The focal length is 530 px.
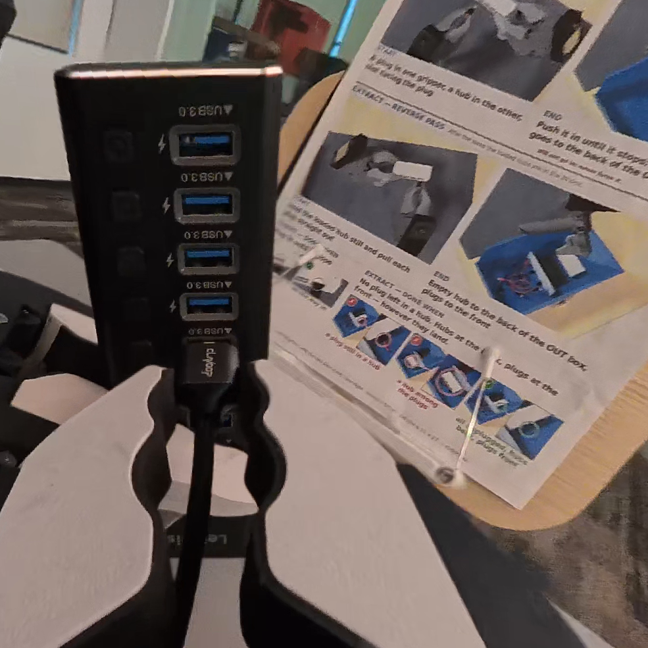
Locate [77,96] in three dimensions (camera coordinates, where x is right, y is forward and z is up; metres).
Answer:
(-0.055, 0.115, 0.049)

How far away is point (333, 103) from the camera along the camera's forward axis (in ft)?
1.490

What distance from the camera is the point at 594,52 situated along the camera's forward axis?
409 millimetres

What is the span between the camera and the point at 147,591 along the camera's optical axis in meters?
0.064

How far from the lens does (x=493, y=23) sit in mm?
430

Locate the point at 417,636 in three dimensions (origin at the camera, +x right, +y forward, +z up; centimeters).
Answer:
(1.1, 6.5, -3.9)

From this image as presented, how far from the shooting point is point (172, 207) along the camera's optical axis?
131 millimetres

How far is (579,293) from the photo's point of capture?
390 millimetres

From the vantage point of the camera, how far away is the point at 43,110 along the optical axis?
300.2 centimetres

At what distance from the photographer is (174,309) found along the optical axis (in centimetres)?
14.1

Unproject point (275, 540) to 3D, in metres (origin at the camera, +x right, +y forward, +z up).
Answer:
(-0.008, 0.076, -0.033)

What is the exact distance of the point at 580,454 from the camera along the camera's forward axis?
37.4cm
